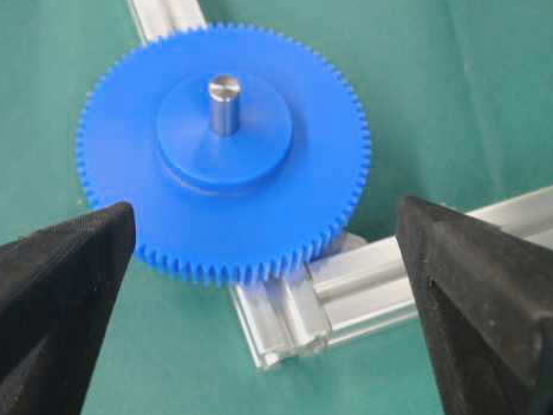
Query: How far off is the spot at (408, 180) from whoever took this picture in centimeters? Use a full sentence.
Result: The image puts the spot at (408, 180) at a depth of 35.2 cm.
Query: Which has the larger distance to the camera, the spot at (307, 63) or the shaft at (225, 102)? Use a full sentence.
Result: Out of the spot at (307, 63) and the shaft at (225, 102), the one further from the camera is the spot at (307, 63).
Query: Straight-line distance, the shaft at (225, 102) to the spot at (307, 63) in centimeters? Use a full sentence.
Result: A straight line from the shaft at (225, 102) to the spot at (307, 63) would be 6.4 cm long.
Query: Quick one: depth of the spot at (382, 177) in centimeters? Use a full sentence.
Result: The estimated depth of the spot at (382, 177) from the camera is 35.1 cm.
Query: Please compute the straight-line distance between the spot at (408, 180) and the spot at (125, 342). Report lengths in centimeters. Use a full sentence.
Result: In the real scene, the spot at (408, 180) and the spot at (125, 342) are separated by 14.4 cm, point to point.
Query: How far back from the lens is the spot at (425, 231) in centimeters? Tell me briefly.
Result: The camera depth at the spot at (425, 231) is 13.3 cm.
